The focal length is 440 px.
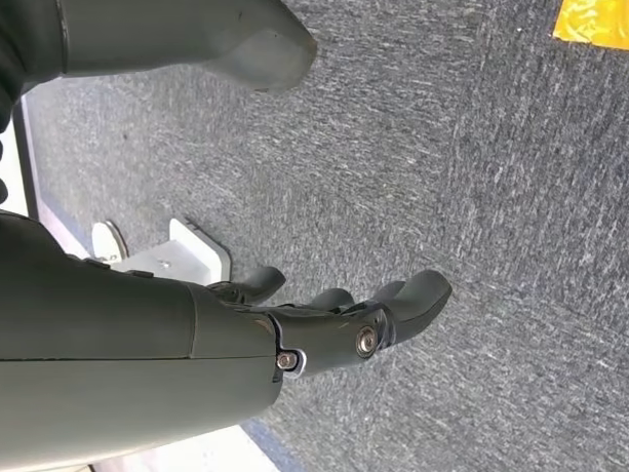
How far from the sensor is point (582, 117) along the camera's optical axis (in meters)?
0.479

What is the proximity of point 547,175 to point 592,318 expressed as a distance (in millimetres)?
178

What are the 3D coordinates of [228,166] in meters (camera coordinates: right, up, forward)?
(-0.198, 0.159, 1.026)

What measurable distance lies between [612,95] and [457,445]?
554 mm

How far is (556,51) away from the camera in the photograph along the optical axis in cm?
48.3

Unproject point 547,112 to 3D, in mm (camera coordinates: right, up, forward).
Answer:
(269, 143, 504)

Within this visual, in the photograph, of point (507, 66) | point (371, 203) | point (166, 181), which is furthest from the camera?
point (166, 181)

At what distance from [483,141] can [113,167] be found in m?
1.361

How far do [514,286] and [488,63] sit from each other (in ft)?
0.944

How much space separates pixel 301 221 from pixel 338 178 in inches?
5.48

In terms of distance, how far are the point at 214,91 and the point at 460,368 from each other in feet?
2.511

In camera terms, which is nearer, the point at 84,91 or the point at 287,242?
the point at 287,242

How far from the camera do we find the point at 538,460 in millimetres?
605

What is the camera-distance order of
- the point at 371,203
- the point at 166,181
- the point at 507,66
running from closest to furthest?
the point at 507,66 → the point at 371,203 → the point at 166,181

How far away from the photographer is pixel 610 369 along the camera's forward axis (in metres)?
0.513

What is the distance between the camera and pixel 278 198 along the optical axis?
0.913 m

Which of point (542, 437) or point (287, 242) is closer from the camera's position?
point (542, 437)

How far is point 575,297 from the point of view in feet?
1.723

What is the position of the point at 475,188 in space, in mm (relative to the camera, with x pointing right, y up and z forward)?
(217, 64, 589)

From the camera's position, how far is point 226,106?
977mm

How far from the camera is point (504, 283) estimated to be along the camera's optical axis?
1.933 ft

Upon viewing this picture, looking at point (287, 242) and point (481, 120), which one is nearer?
point (481, 120)

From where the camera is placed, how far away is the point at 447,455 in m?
0.722
